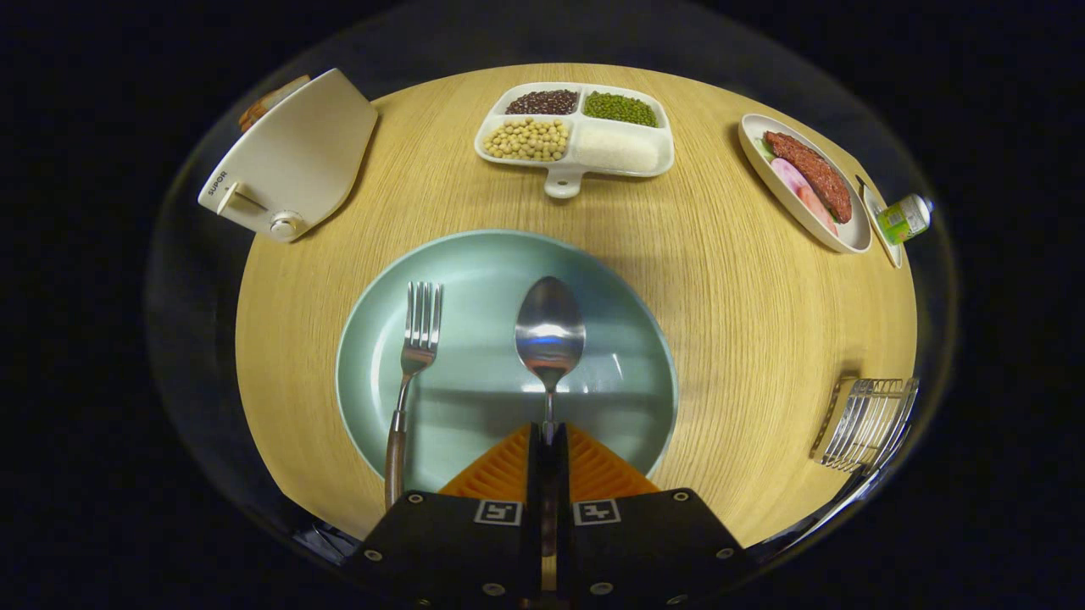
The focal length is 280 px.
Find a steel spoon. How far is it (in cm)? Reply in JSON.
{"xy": [550, 332], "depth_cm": 14.9}
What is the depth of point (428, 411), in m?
0.158
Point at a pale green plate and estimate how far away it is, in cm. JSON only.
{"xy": [475, 280], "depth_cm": 16.3}
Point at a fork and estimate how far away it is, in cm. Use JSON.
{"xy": [415, 356], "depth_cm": 15.8}
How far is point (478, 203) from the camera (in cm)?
18.2
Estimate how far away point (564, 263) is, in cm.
14.8
